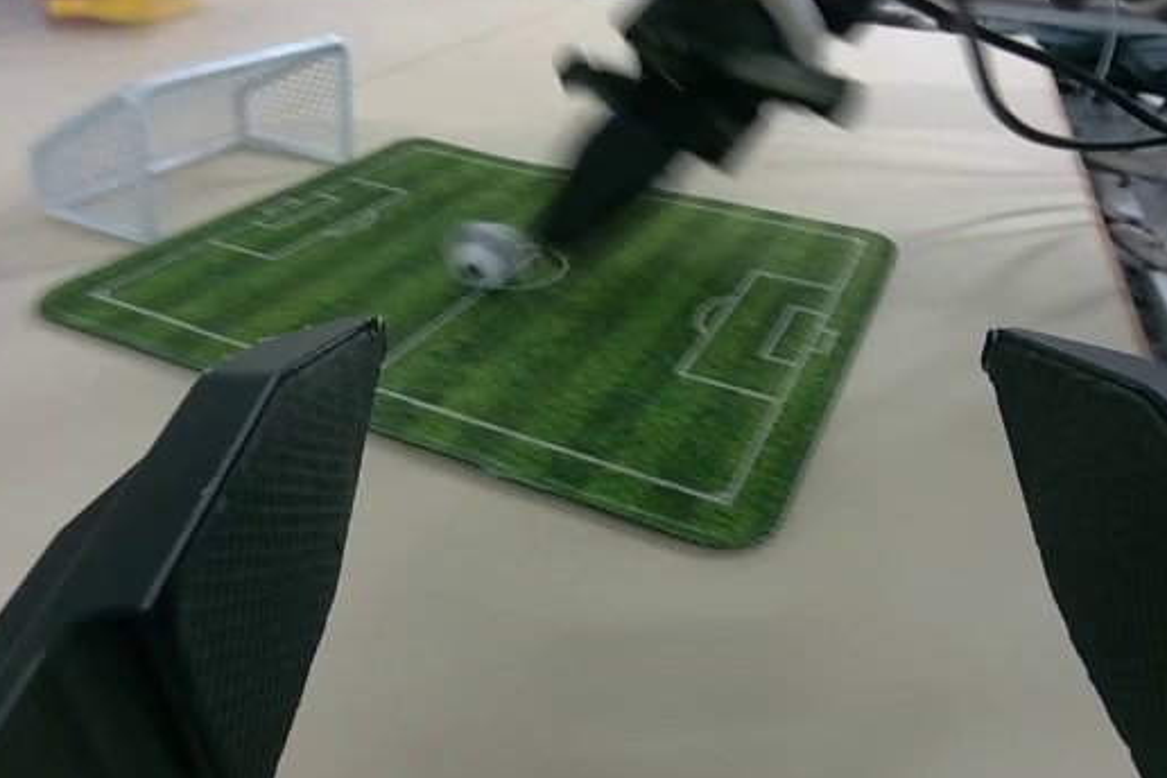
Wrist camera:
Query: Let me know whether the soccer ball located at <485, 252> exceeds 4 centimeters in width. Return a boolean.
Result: false
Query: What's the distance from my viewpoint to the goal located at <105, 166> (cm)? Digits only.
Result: 32.9
